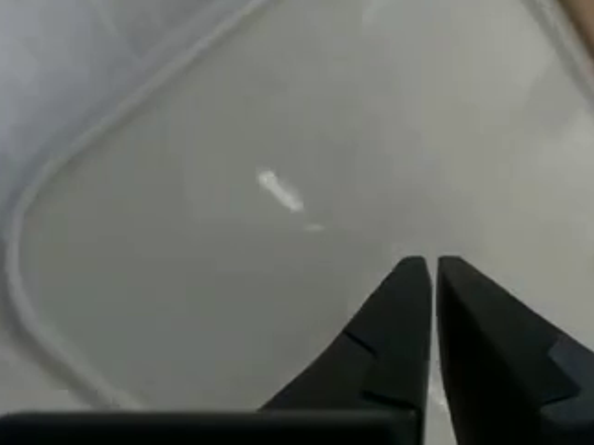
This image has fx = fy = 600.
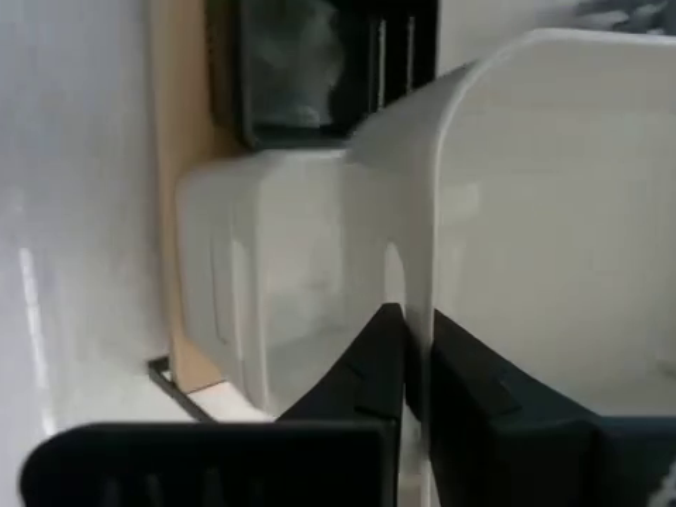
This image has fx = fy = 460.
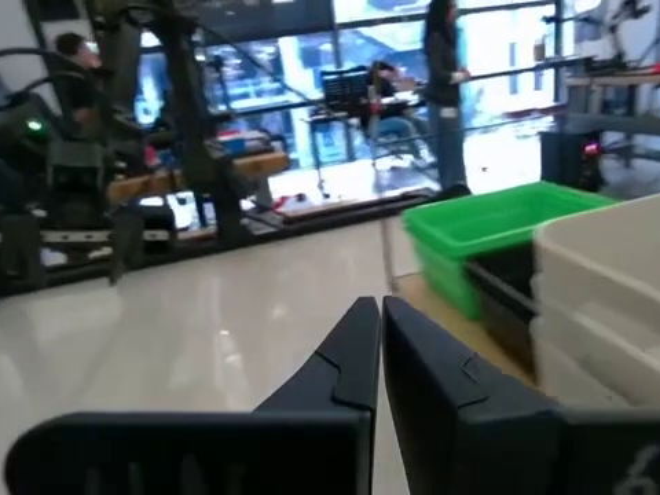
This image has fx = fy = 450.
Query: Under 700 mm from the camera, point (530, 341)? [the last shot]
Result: Yes
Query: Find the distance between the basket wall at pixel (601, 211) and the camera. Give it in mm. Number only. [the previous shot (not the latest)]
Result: 176
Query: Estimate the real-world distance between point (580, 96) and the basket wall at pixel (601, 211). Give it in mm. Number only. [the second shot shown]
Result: 53
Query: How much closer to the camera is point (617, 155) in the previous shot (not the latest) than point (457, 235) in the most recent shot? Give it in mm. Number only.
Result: 282
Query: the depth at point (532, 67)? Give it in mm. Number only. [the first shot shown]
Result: 220
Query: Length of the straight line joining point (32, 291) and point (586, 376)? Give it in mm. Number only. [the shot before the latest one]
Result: 315
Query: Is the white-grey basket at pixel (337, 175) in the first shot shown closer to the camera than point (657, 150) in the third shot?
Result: Yes
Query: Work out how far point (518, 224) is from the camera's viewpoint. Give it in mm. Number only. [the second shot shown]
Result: 171
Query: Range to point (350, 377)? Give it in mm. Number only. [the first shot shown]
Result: 65
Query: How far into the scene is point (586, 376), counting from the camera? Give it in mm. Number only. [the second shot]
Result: 189
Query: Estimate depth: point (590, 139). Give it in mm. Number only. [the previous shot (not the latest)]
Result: 165
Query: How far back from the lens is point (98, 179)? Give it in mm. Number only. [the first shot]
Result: 183
